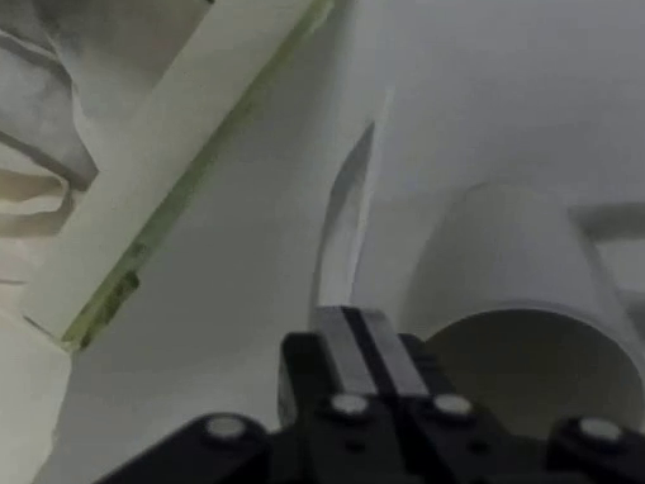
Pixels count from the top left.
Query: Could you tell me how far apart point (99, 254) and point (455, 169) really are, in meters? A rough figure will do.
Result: ~0.16 meters
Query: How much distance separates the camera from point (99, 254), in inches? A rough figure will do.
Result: ~9 inches
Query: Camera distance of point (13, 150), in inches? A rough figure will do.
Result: ~12 inches
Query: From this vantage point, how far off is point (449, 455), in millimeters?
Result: ~123 millimeters
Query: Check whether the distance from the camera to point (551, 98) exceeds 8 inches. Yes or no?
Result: Yes
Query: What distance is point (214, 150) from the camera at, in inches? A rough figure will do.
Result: ~9 inches
